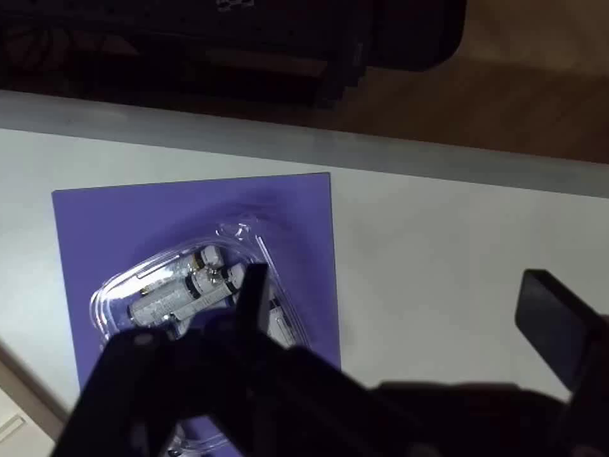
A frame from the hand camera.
Which of the spot at pixel (32, 70) and the spot at pixel (278, 216) is the camera farther from? Format: JSON -> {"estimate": "spot at pixel (32, 70)"}
Under 0.041 meters from the camera, the spot at pixel (607, 402)? Format: JSON -> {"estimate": false}
Distance of the spot at pixel (375, 80) from the lens? I need it in metres. Format: JSON -> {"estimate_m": 1.253}
From where this photo was taken, how far away is the spot at pixel (111, 327)? I need it in metres. Format: JSON -> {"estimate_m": 0.450}
